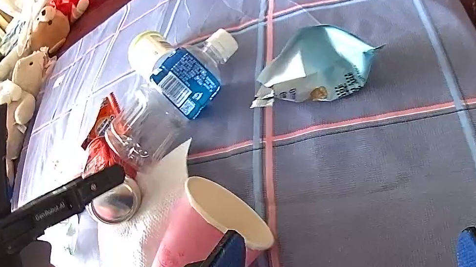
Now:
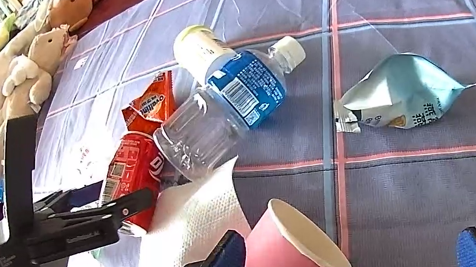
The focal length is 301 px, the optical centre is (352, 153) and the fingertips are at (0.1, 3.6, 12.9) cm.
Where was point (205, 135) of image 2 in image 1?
[148, 128]
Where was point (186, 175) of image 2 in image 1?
[136, 167]
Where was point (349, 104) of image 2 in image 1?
[267, 82]
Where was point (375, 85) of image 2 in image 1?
[289, 59]
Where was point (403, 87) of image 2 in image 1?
[318, 58]
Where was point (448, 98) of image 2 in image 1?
[363, 63]
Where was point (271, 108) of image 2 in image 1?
[206, 97]
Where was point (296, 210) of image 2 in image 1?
[223, 188]
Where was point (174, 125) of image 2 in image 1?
[120, 122]
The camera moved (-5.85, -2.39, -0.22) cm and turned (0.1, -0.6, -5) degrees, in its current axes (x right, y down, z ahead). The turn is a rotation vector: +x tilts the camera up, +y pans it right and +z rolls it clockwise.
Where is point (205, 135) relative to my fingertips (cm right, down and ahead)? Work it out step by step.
Match in image 1: (148, 128)
Lens distortion: too large to triangulate
Depth ≈ 24.1 cm
Right of the camera ≈ -12.9 cm
Down from the camera ≈ -1.6 cm
From the fingertips = (right, down, depth) - fingertips = (-12.9, -1.6, 24.1) - (0.1, 3.6, 12.9) = (-13.0, -5.2, 11.2) cm
Between the fingers? no
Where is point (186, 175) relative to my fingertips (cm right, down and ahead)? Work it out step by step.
Match in image 1: (136, 167)
Lens distortion: too large to triangulate
Depth ≈ 23.9 cm
Right of the camera ≈ -14.8 cm
Down from the camera ≈ 2.0 cm
From the fingertips = (right, down, depth) - fingertips = (-14.8, 2.0, 23.9) - (0.1, 3.6, 12.9) = (-14.9, -1.6, 11.0) cm
Between the fingers? no
